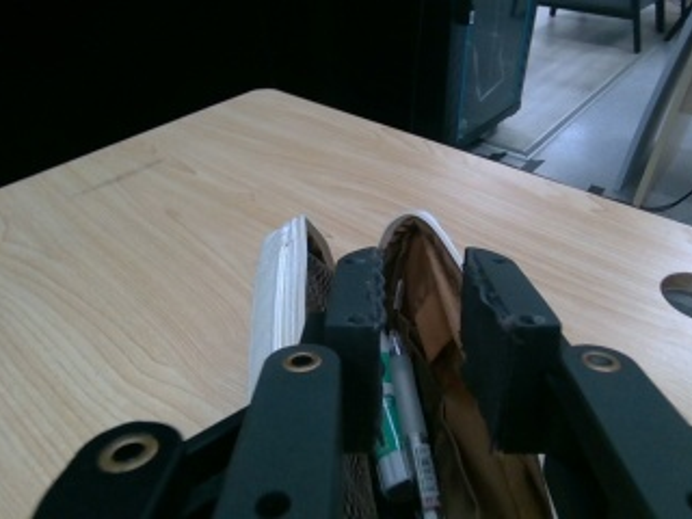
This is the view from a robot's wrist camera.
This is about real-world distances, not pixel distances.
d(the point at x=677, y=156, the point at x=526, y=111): 672 millimeters
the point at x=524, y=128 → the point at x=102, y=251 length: 1861 millimeters
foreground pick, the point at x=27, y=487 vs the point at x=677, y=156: The point at x=27, y=487
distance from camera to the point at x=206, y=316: 318 millimeters
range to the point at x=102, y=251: 380 millimeters
